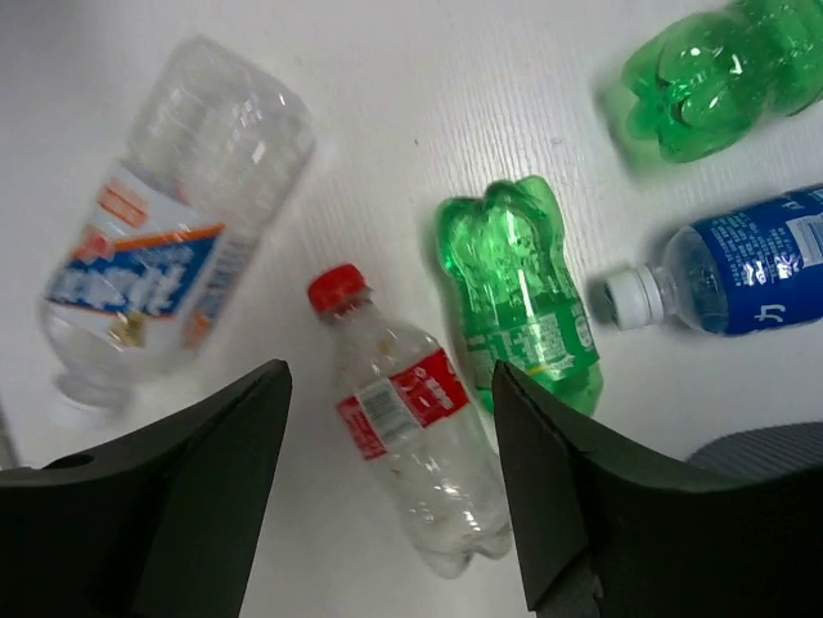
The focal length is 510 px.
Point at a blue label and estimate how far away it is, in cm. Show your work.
Pixel: (764, 245)
Edge pixels: (757, 204), (794, 323)
Size in pixels = sqrt((794 - 757)^2 + (323 - 204)^2) = 125 px
Physical size: about 5.7 cm
Distance from the camera = focal length * physical size / size in pixels = 510 * 5.7 / 125 = 23.3 cm
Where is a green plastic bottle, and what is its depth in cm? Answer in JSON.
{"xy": [724, 70], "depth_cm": 21.8}
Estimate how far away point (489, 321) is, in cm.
22.8
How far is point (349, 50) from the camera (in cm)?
27.2
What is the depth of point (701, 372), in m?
0.281
